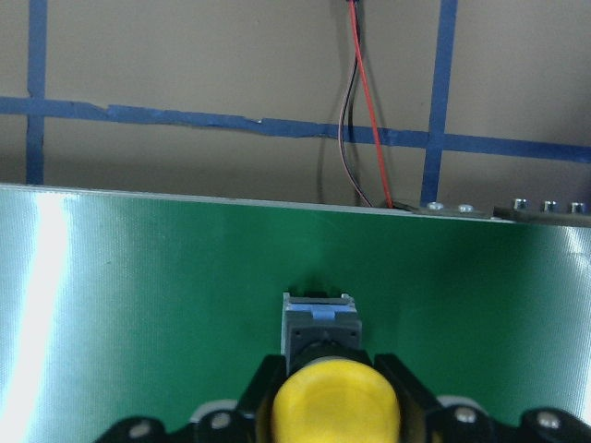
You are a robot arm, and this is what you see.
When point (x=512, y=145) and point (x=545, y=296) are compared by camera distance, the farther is point (x=512, y=145).
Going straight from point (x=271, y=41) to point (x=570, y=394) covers 24.6 centimeters.
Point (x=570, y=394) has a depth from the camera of 21.0 centimeters.
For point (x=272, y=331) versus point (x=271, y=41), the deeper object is point (x=271, y=41).
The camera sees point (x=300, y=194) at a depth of 26.3 centimeters.
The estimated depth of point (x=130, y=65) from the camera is 25.0 centimeters.
